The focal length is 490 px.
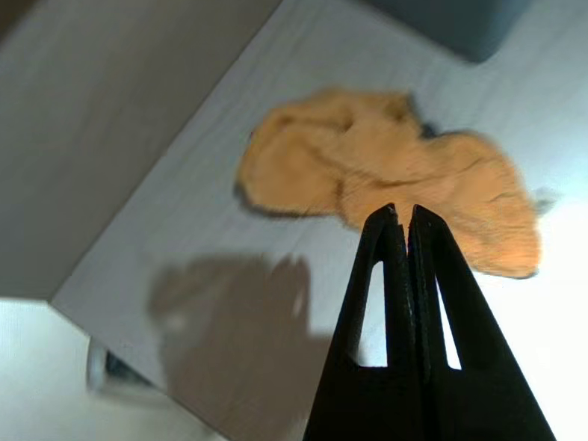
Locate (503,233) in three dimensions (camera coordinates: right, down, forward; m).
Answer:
(0.140, 0.008, 0.310)

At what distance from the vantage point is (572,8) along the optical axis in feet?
1.211

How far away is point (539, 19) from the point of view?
371mm

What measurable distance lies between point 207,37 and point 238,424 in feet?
0.885

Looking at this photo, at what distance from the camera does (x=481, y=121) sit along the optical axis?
0.357m

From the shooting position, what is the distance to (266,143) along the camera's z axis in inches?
12.64

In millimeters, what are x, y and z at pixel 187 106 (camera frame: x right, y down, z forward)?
(-79, -86, 384)

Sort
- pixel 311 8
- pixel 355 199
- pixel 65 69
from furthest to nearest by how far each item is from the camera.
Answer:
pixel 311 8 > pixel 355 199 > pixel 65 69

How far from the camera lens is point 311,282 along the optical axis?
34.9 cm

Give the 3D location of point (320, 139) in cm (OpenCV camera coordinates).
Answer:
(1.7, -5.1, 31.0)

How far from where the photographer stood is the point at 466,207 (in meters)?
0.313

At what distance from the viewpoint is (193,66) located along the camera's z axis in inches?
14.32

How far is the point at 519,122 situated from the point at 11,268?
0.361 m

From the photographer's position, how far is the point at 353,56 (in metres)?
0.385

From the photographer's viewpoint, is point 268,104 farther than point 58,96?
Yes

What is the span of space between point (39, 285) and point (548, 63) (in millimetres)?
406

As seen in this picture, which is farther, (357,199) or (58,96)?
(357,199)

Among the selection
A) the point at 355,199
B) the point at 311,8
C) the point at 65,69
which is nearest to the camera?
the point at 65,69

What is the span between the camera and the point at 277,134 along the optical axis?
0.321 metres

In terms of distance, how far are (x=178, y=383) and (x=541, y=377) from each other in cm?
24.9

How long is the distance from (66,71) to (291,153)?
0.130m

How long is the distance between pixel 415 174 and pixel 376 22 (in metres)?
0.147

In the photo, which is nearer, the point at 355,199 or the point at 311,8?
the point at 355,199
